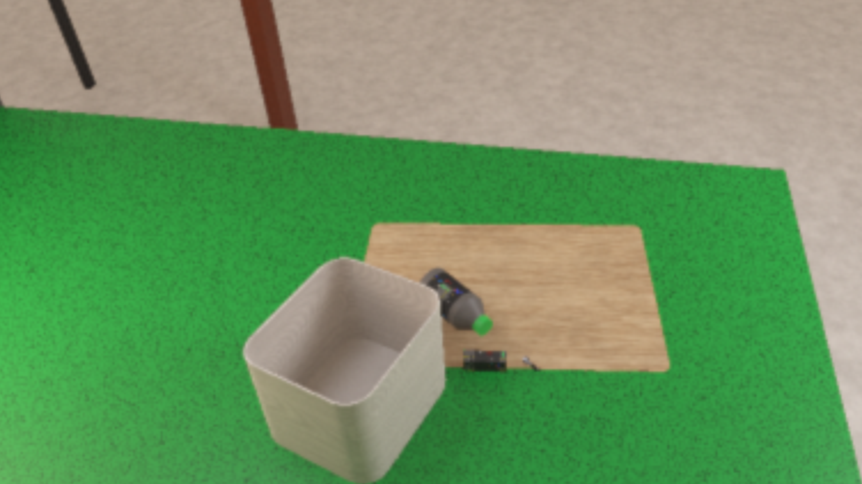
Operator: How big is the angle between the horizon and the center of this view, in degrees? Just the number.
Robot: 40
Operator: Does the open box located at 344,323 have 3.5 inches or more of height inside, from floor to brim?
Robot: Yes
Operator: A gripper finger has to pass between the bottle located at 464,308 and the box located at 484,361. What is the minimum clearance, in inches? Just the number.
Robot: 1.1
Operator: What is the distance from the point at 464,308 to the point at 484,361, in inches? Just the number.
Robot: 3.5
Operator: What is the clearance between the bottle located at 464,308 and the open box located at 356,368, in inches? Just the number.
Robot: 2.6
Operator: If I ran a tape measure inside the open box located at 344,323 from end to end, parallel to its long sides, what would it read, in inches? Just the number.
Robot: 8.3
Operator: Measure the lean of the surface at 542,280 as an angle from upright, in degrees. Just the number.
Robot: 90
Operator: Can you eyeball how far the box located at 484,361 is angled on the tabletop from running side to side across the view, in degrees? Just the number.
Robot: 6
